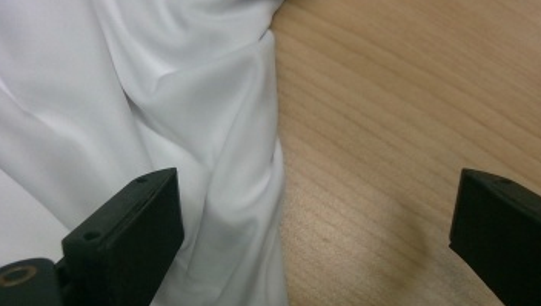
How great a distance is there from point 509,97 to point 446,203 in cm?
5.5

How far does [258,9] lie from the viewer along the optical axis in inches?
5.10

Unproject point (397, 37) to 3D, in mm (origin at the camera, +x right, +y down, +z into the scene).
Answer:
(52, -47, 135)

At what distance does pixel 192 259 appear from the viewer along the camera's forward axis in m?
0.086

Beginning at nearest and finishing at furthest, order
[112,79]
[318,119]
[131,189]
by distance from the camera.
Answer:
[131,189]
[112,79]
[318,119]

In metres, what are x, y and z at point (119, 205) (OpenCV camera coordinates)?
(-0.032, 0.011, 0.073)

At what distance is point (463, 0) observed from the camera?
0.472 ft

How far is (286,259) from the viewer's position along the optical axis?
103 mm

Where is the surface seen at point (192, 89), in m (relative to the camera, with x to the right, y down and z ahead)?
(-0.022, -0.018, 0.097)

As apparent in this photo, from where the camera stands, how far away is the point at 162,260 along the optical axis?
3.12 inches

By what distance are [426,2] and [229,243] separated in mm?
131

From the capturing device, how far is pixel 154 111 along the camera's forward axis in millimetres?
97

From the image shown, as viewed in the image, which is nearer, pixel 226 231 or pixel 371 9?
pixel 226 231

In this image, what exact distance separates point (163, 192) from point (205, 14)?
67 millimetres

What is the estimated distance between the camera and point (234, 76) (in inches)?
3.86

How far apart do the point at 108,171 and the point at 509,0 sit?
17.6 centimetres

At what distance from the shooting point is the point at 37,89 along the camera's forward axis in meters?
0.098

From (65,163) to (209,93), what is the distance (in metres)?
0.043

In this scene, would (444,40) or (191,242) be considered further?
(444,40)

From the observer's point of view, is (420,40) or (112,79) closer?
(112,79)

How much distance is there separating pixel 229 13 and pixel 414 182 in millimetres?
89

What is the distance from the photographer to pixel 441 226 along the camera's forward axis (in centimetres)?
11.0

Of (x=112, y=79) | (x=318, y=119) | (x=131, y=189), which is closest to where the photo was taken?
(x=131, y=189)
